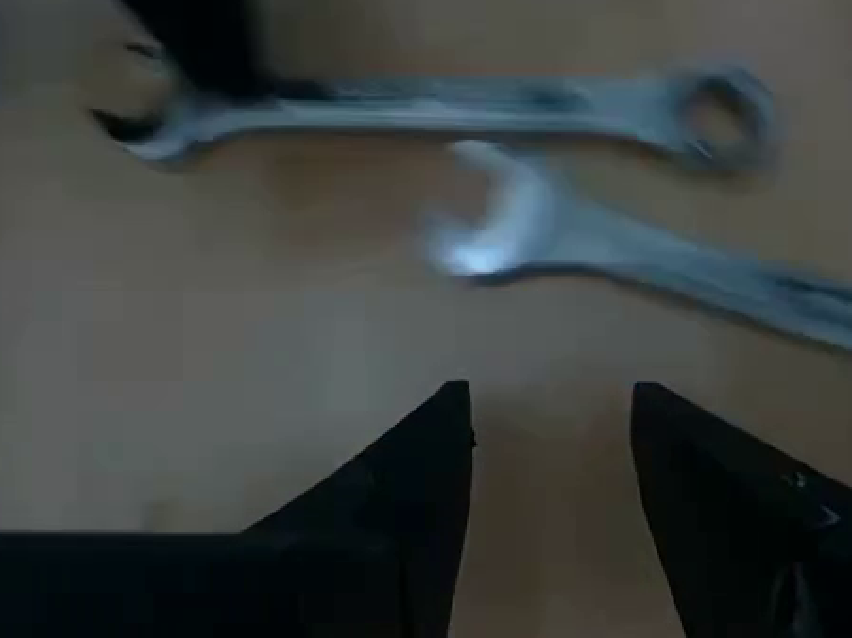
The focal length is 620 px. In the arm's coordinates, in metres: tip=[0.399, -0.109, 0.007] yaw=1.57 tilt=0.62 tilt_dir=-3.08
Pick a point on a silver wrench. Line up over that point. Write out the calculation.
Silver wrench: at (639, 108)
Where the gripper would land: (545, 411)
Error right in the picture ~ 0.022 m
Error up in the picture ~ 0.064 m
Picture right, in the arm's axes = (cos(yaw), sin(yaw)) = (cos(1.57), sin(1.57)) = (0.001, 1.000)
Picture up, in the arm's axes = (-sin(yaw), cos(yaw)) = (-1.000, 0.001)
Move = error right * picture right + error up * picture up = 0.022 * (0.001, 1.000) + 0.064 * (-1.000, 0.001) = (-0.064, 0.022) m
Goal = tip + move = (0.399, -0.109) + (-0.064, 0.022) = (0.335, -0.087) m
Distance to move = sqrt((-0.064)**2 + 0.022**2) = 0.068 m
Lined up to begin with (within 0.02 m)? 0.068 >= 0.02, so no
